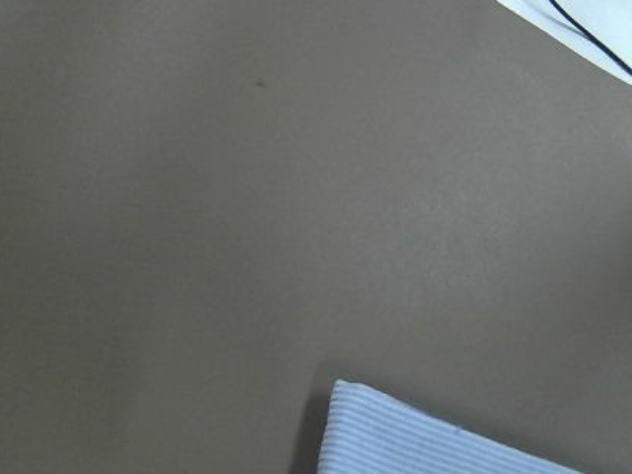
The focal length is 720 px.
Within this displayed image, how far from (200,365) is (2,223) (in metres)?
0.077

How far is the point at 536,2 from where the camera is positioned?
0.537 m

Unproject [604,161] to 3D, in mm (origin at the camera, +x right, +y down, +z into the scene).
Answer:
(143, -38, 348)

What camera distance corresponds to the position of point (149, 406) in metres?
0.231

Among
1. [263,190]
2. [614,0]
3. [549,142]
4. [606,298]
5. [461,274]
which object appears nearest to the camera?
[263,190]

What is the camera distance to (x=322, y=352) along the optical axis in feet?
0.848

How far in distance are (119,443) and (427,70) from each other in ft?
0.669

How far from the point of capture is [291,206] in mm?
275

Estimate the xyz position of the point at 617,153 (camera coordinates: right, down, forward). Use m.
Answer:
(0.151, -0.042, 0.352)

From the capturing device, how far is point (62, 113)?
25.4 centimetres

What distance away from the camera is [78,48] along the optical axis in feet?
0.869

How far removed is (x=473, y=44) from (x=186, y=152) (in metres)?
0.156

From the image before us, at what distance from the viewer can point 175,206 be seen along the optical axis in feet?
0.845

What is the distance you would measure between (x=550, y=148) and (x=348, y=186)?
0.369 feet

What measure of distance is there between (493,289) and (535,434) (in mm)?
60

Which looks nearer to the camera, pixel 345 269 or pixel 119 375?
pixel 119 375

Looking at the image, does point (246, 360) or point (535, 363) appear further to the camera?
point (535, 363)

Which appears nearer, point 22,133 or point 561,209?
point 22,133

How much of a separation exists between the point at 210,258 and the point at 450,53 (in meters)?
0.157

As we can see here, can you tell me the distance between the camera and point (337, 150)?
291mm

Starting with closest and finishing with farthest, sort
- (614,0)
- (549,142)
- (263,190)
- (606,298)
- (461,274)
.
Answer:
1. (263,190)
2. (461,274)
3. (606,298)
4. (549,142)
5. (614,0)

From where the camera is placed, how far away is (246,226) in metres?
0.265

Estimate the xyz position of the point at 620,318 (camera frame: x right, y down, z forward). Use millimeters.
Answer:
(137, 37, 316)
